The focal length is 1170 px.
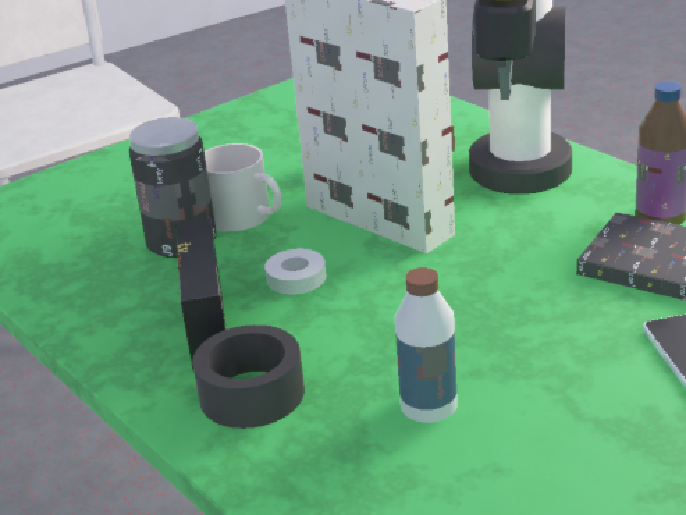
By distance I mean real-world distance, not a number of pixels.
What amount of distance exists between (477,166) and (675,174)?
262 millimetres

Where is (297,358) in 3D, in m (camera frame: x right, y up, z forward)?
(-0.045, -0.098, 1.139)

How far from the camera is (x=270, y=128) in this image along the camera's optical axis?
5.658 ft

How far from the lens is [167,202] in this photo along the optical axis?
1.38m

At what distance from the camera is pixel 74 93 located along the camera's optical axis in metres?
2.65

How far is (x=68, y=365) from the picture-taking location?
1.25m

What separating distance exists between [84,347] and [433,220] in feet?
1.39

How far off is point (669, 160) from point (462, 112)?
0.44m

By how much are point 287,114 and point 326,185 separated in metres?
0.34

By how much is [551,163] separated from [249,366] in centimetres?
51.0

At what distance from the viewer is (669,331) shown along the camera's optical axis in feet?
3.92

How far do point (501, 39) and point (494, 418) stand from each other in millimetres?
356

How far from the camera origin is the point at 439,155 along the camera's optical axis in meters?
1.34

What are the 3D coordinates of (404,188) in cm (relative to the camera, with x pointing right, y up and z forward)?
(7.1, 8.0, 135.9)

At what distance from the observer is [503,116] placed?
4.821 feet

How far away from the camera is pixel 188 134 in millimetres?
1360

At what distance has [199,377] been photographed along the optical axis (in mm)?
1127

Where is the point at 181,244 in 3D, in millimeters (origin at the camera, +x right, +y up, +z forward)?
(-175, 15, 1271)
